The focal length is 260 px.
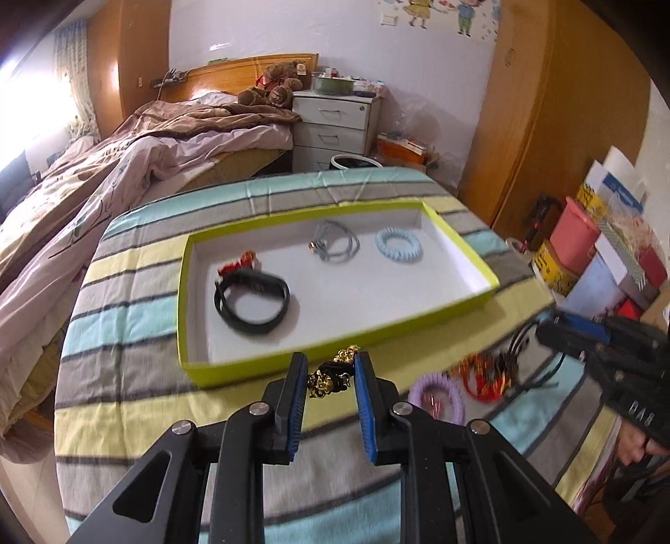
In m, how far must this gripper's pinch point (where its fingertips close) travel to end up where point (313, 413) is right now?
0.06

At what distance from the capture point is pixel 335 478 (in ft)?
0.43

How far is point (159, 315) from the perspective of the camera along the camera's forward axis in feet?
0.64

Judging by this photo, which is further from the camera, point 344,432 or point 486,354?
point 486,354

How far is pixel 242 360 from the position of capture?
14.7 centimetres

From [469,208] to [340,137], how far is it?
75.8 centimetres

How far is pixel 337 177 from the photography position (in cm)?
39.2

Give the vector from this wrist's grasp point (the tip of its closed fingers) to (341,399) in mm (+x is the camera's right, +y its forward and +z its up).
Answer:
(7, 39, -39)

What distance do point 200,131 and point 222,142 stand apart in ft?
0.38

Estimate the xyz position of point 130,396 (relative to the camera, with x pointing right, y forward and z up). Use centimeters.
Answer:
(-15.6, 14.1, -8.0)

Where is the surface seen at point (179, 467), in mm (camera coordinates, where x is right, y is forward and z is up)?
(-41, 49, -47)

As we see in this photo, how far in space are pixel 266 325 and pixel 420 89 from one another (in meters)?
1.66

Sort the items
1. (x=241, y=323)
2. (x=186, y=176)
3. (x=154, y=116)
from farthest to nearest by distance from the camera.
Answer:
(x=154, y=116) > (x=186, y=176) > (x=241, y=323)

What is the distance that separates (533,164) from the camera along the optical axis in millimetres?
618

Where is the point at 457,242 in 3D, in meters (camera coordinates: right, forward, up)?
(0.139, 0.260, 0.056)

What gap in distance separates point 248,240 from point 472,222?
1.059 feet

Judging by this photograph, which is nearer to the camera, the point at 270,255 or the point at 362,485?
the point at 362,485

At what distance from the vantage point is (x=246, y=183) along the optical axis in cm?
36.1

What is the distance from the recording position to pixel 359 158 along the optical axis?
1140 millimetres

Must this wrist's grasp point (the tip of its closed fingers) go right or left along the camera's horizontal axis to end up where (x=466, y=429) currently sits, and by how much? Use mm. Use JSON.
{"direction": "right", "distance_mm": 44}

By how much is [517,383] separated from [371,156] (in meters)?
1.37

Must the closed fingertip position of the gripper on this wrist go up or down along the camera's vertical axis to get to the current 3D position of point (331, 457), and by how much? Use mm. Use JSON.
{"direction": "down", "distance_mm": 71}

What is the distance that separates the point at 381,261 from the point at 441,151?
1.55m

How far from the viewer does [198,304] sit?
0.21 m

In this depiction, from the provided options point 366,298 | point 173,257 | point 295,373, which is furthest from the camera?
point 173,257

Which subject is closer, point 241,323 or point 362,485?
point 362,485

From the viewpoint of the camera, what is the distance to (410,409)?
0.08 m
